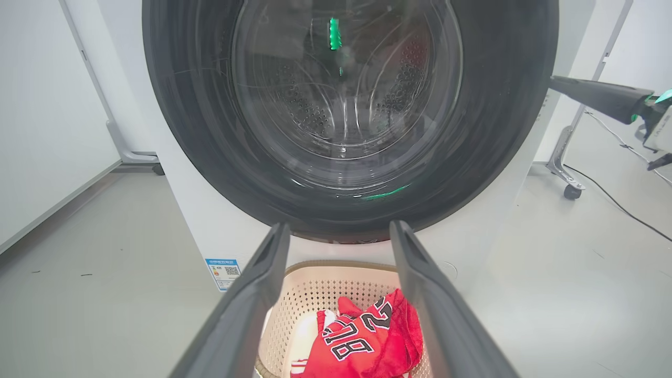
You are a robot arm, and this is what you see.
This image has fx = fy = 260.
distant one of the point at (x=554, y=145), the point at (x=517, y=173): The point at (x=554, y=145)
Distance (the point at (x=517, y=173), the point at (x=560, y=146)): 89 cm
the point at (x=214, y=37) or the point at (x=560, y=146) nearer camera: The point at (x=214, y=37)
